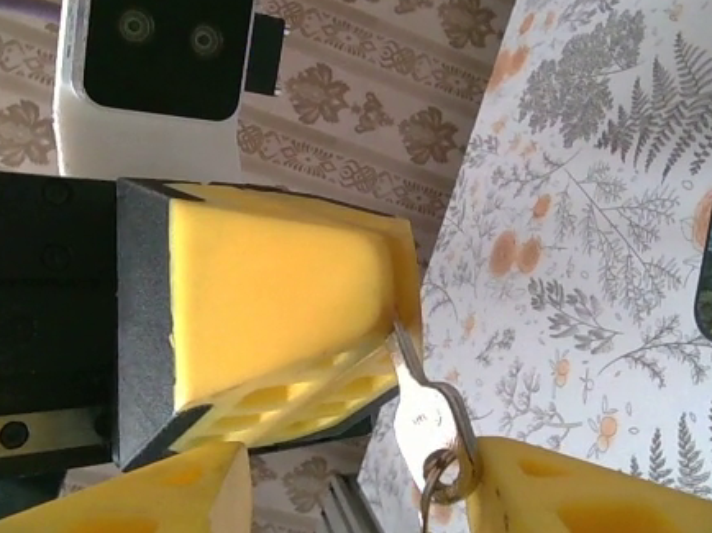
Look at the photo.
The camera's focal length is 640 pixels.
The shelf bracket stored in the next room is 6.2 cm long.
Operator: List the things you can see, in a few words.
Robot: Yellow gripper parts, metal keys, plant-print surface, patterned brown backdrop, dual-lens device
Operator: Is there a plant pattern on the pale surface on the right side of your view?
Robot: Yes, the pale surface is printed with plants.
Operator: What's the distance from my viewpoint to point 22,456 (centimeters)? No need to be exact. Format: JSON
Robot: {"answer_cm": 14}
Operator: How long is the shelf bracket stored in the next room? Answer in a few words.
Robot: 6.2 cm long
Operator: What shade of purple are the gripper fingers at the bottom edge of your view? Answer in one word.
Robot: Yellow
